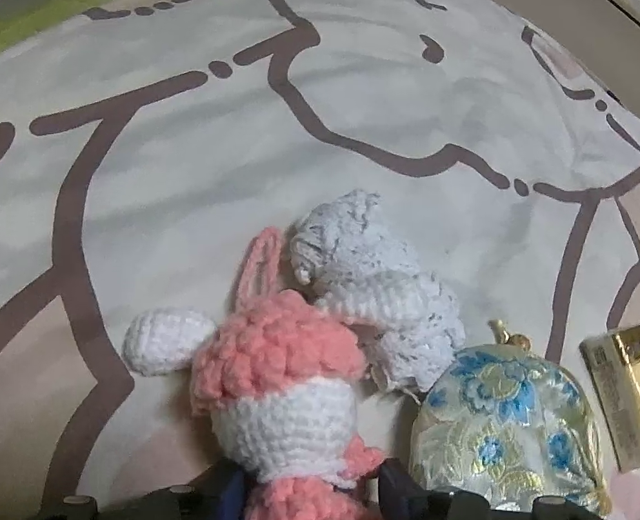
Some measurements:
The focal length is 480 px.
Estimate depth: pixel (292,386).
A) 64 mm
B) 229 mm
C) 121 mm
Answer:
C)
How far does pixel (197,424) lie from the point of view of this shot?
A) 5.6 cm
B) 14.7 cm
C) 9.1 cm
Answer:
B)
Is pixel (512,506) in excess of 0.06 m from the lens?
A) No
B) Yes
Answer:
B)
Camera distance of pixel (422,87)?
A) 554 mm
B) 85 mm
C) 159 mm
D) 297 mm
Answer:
D)
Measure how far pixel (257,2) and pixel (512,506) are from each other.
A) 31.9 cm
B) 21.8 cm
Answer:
A)
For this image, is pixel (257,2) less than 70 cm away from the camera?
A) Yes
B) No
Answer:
A)
